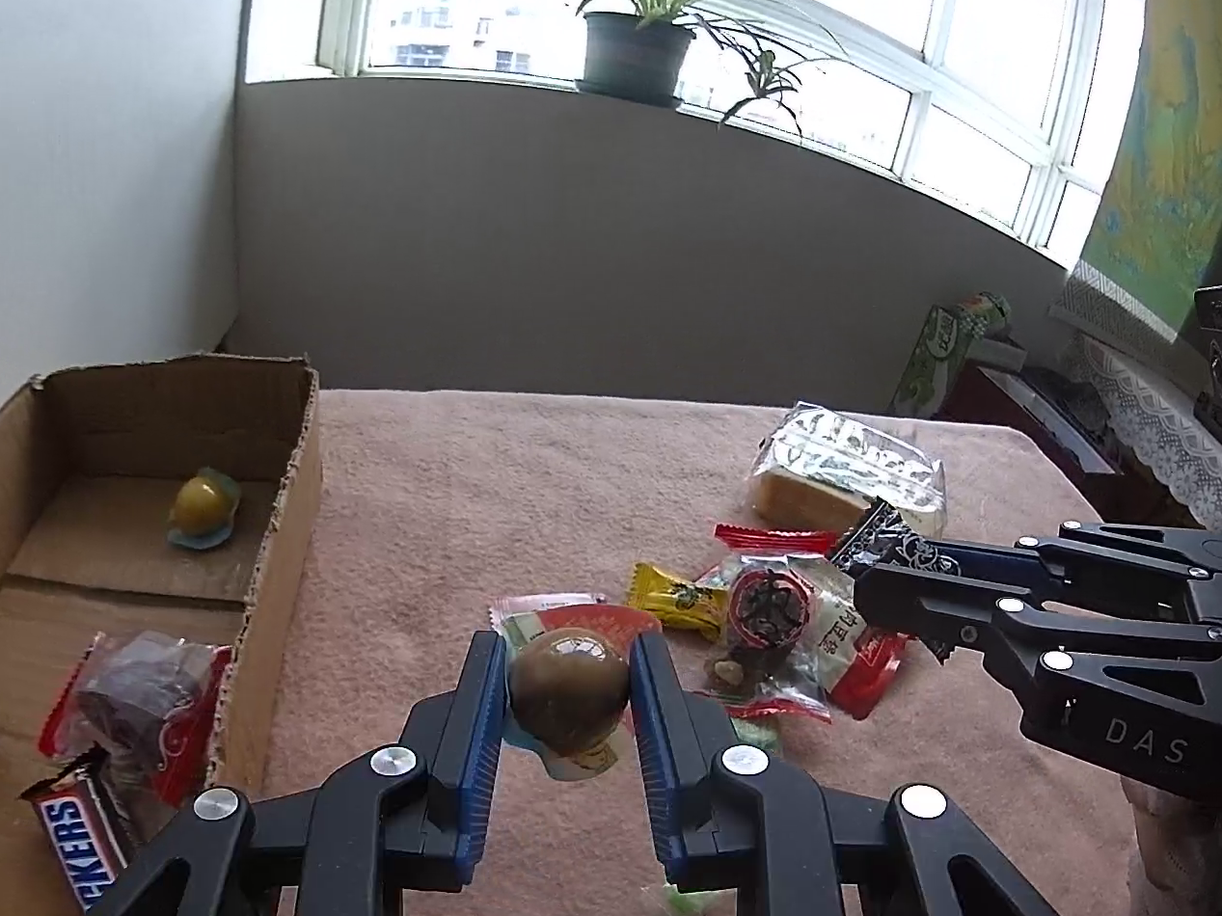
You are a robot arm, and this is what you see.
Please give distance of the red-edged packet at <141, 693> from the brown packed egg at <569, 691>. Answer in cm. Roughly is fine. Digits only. 12
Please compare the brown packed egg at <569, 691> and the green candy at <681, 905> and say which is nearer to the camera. brown packed egg
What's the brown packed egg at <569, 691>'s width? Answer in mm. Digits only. 24
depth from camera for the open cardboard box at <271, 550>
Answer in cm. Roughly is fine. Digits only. 15
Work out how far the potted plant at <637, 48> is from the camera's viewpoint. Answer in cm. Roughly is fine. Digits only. 58
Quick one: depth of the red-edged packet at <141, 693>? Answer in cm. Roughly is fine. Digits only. 13
